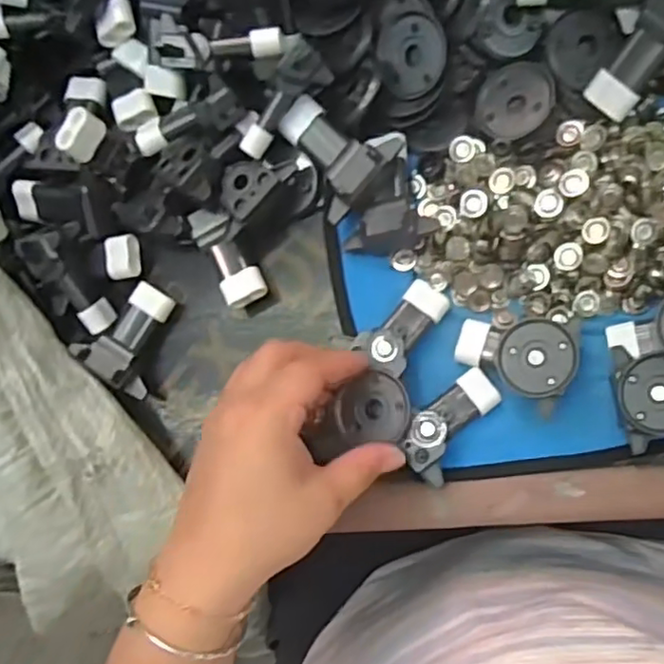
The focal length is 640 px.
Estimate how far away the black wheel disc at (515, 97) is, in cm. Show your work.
Edge pixels: (475, 101), (555, 101)
True size ≈ 4.5 cm
Size in the image = 555 - 475 = 80 px
Depth = focal length · true size / size in the image = 640 · 4.5 / 80 = 36.0 cm
